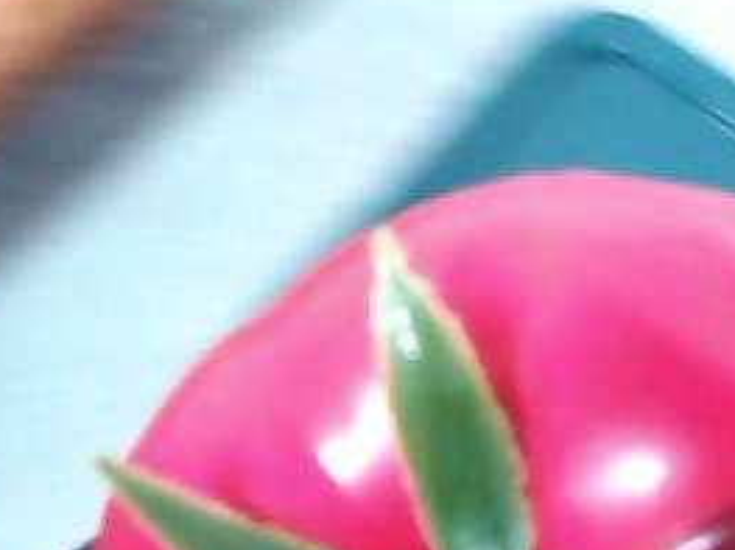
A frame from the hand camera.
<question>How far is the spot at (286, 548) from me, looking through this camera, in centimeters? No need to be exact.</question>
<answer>8cm</answer>
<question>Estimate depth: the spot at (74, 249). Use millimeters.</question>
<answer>329mm</answer>
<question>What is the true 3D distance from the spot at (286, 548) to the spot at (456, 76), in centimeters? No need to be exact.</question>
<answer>26cm</answer>
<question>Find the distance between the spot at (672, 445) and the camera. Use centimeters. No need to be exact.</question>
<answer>8cm</answer>
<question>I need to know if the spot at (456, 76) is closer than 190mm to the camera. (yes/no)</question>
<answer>No</answer>
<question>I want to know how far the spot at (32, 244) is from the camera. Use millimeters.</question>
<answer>331mm</answer>
